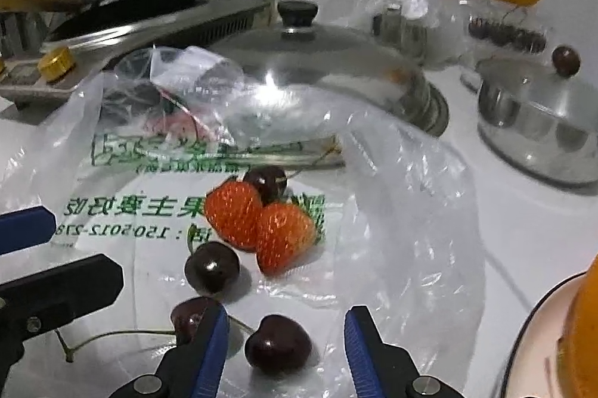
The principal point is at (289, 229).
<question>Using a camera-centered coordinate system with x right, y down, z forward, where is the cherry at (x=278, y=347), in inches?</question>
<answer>[-0.1, 2.0, 5.5]</answer>
